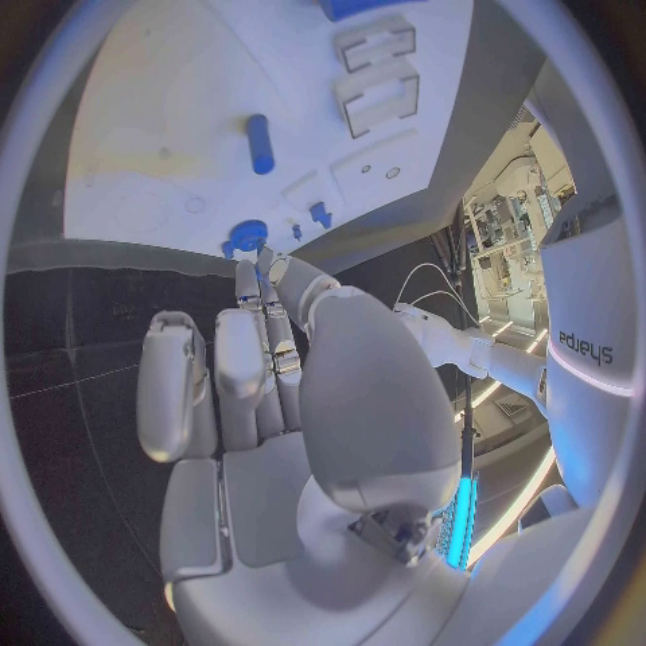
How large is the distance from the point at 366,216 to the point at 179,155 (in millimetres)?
338

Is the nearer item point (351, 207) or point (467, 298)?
point (351, 207)

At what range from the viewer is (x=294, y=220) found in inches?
10.89

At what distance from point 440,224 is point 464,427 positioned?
1.995 ft

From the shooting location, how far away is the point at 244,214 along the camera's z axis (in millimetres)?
219

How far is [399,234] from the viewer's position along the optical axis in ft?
1.728

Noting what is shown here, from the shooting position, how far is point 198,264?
288 mm

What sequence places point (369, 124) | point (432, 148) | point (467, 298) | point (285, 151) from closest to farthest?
point (369, 124) < point (285, 151) < point (432, 148) < point (467, 298)

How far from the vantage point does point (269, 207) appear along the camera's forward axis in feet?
0.744

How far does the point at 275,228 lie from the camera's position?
0.282 meters

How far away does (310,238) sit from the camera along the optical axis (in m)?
0.368

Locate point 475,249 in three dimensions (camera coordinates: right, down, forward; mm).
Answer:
(2569, -946, 2186)

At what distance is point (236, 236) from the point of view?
23.9cm

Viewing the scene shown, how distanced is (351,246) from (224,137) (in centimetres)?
45.3

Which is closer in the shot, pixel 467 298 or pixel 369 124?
pixel 369 124

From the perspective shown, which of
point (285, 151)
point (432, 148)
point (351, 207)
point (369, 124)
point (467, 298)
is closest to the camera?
point (369, 124)

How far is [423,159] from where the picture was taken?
200 millimetres

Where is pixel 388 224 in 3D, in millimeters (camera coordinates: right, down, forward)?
(183, -203, 421)

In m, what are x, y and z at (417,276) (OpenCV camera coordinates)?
(0.426, -0.156, 0.692)

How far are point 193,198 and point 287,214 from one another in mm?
139

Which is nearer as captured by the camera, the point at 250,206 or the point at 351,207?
the point at 250,206

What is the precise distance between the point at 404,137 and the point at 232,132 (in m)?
0.186
